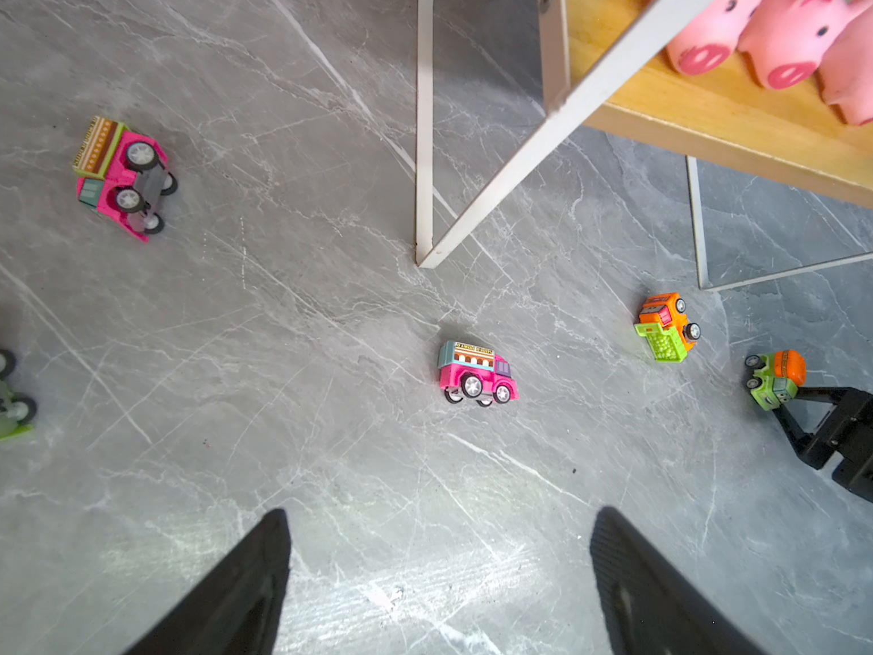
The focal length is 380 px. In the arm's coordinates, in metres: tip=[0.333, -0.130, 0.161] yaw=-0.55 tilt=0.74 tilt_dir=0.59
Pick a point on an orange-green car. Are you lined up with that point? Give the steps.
Orange-green car: pixel (672, 334)
Spot straight below the gripper: (351, 451)
Gap right in the picture ≈ 0.245 m
Gap up in the picture ≈ 0.075 m
Picture right, in the arm's axes = (cos(yaw), sin(yaw)) = (cos(-0.55), sin(-0.55)) = (0.853, -0.523)
Picture up, in the arm's axes = (-sin(yaw), cos(yaw)) = (0.523, 0.853)
Move = gap right × picture right + gap up × picture up = 0.245 × (0.853, -0.523) + 0.075 × (0.523, 0.853) = (0.248, -0.064) m
Target = tip + move = (0.333, -0.130) + (0.248, -0.064) = (0.581, -0.194) m
Distance to move = √(0.248² + (-0.064)²) = 0.256 m
Lined up (within 0.02 m)? 0.256 ≥ 0.02, so no
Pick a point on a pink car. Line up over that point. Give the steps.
Pink car: pixel (475, 372)
Spot straight below the gripper: (351, 451)
Gap right in the picture ≈ 0.070 m
Gap up in the picture ≈ 0.044 m
Picture right, in the arm's axes = (cos(yaw), sin(yaw)) = (cos(-0.55), sin(-0.55)) = (0.853, -0.523)
Picture up, in the arm's axes = (-sin(yaw), cos(yaw)) = (0.523, 0.853)
Move = gap right × picture right + gap up × picture up = 0.070 × (0.853, -0.523) + 0.044 × (0.523, 0.853) = (0.083, 0.001) m
Target = tip + move = (0.333, -0.130) + (0.083, 0.001) = (0.416, -0.129) m
Distance to move = √(0.083² + 0.001²) = 0.083 m
Lined up to begin with (within 0.02 m)? 0.083 ≥ 0.02, so no
